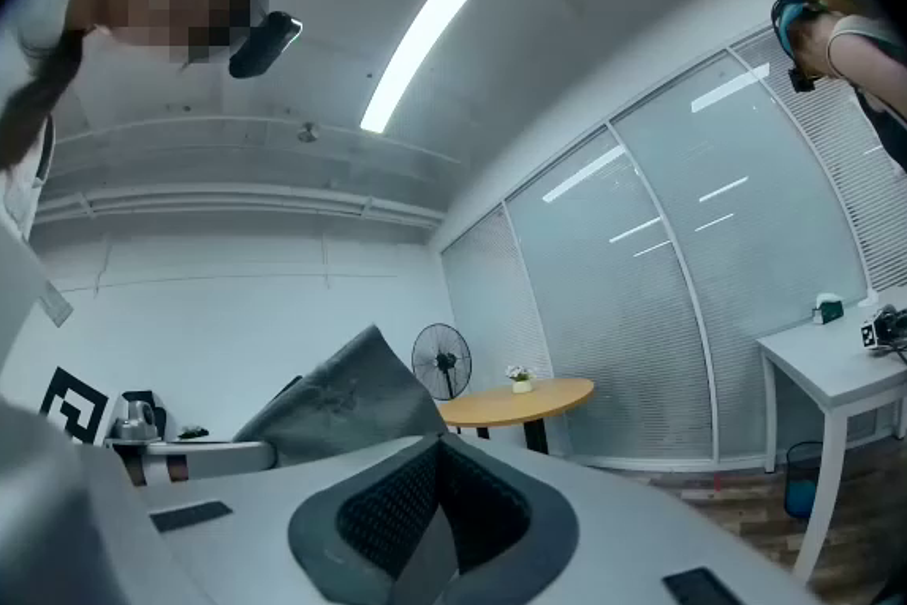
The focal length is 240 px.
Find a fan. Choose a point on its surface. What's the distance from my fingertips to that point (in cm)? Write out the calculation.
Where the fingertips would meet: pixel (425, 429), depth ≈ 10.7 cm
Fan: pixel (440, 358), depth ≈ 243.5 cm
Ahead = object depth - fingertip depth = 243.5 - 10.7 = 232.8 cm
Right of the fingertips ≈ 0.9 cm
Down from the fingertips ≈ 37.2 cm
Total distance = √(ahead² + right² + down²) = √(232.8² + 0.9² + 37.2²) = 235.8 cm
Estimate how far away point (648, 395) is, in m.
1.209
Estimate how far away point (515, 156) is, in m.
1.930
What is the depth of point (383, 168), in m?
2.477
